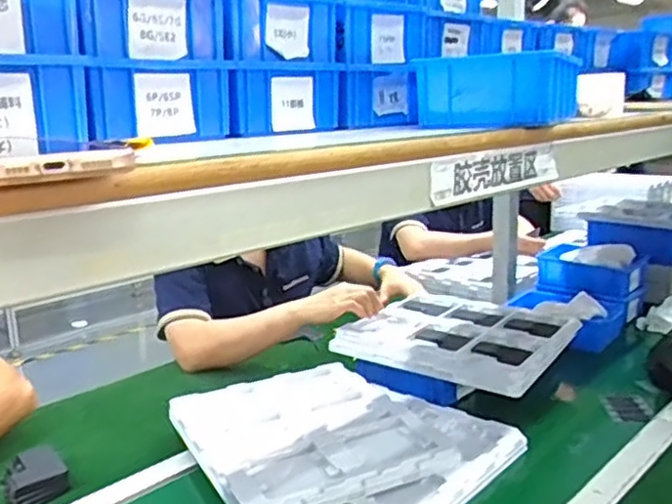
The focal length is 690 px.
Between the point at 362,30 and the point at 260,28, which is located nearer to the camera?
the point at 260,28

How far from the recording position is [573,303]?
1313 mm

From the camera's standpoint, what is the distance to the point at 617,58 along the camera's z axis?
1076 millimetres

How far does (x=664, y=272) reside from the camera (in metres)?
1.407

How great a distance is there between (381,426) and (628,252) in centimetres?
73.3

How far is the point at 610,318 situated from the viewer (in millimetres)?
1315

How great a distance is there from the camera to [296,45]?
62.7cm

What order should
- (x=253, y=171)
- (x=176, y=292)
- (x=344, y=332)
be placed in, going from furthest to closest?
(x=176, y=292)
(x=344, y=332)
(x=253, y=171)

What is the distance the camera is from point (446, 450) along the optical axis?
854 millimetres

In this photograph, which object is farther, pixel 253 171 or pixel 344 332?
pixel 344 332

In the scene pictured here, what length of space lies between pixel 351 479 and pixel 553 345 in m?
0.434

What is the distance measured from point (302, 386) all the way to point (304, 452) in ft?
0.702

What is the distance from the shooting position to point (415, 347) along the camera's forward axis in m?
1.093

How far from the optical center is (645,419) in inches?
38.98

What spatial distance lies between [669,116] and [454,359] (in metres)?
0.448

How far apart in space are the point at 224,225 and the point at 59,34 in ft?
0.622

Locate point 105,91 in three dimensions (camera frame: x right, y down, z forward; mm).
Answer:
(-168, -117, 502)

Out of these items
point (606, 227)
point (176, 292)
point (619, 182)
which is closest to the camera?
point (176, 292)

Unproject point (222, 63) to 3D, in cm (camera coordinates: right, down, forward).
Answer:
(-9.4, -15.6, 56.9)

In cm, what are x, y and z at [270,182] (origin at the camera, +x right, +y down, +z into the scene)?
(-4.0, -4.2, 41.3)

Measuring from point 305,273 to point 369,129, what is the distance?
2.743 ft

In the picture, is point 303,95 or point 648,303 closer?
point 303,95

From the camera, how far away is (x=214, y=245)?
1.270ft
